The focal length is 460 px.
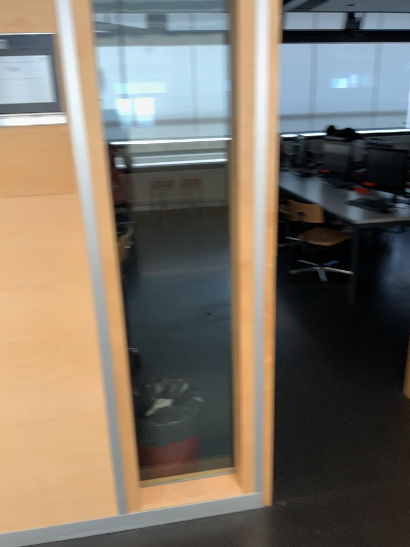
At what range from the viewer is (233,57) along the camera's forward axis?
4.50ft

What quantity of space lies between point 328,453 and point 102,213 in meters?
1.59

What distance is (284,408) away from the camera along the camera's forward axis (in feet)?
8.36

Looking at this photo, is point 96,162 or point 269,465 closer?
point 96,162

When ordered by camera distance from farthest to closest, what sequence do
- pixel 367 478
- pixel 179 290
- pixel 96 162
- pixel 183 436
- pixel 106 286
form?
pixel 179 290, pixel 183 436, pixel 367 478, pixel 106 286, pixel 96 162

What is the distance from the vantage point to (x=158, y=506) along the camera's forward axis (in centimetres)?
185

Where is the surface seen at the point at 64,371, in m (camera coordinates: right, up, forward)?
(-0.48, -0.36, 1.59)

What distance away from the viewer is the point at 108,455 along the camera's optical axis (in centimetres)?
172

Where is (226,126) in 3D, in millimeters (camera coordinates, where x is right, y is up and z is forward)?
(71, 449, 1459)

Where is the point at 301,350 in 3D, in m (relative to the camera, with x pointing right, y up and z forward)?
(0.66, -0.57, 3.14)

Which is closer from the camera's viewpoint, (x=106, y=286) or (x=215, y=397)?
(x=106, y=286)

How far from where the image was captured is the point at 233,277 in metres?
1.65

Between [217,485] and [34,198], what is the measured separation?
135cm

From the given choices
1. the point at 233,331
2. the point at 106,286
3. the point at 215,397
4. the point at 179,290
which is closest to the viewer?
the point at 106,286

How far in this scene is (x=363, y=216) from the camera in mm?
3887

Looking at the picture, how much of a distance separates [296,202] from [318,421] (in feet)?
7.57

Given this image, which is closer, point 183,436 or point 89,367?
point 89,367

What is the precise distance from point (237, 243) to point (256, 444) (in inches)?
45.7

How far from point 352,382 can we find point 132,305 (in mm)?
1933

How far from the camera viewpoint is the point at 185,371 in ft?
9.59

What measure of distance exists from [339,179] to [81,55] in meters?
3.63

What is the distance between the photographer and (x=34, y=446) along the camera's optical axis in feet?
5.43

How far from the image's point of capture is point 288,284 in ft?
13.9
